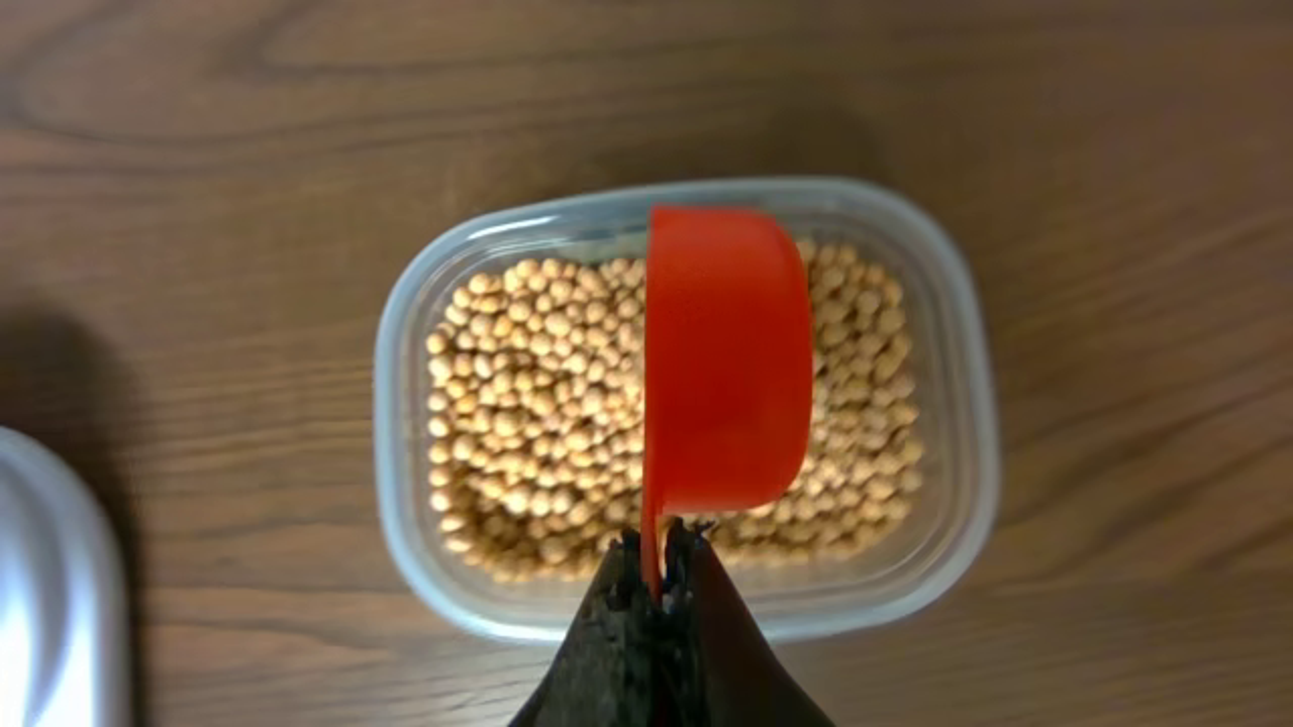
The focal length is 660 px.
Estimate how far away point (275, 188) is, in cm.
26.3
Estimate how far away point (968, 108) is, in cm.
24.2
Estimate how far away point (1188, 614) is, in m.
0.220
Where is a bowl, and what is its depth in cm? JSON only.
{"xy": [829, 596], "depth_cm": 17.2}
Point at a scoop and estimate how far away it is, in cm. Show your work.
Location: (730, 309)
Opposite edges: (645, 401), (811, 405)
Apparent size = sqrt((811 - 645)^2 + (405 - 401)^2) = 166 px
Physical size ≈ 2.7 cm
Depth = focal length * physical size / apparent size = 660 * 2.7 / 166 = 10.7 cm
